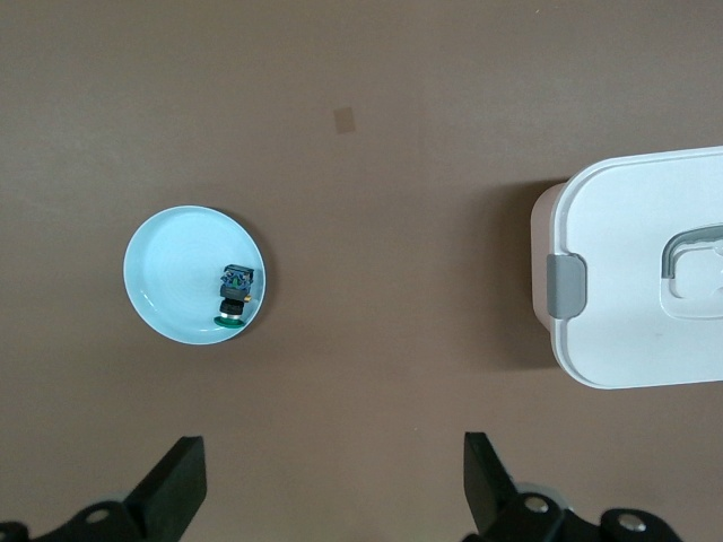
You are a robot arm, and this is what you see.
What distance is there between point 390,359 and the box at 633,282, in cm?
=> About 30.9 cm.
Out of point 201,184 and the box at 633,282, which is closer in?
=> The box at 633,282.
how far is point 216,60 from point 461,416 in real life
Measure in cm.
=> About 56.8 cm.
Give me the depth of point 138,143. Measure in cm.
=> About 55.0 cm.
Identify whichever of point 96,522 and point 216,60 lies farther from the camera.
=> Point 216,60.
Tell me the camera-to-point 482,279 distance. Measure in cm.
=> About 58.1 cm.
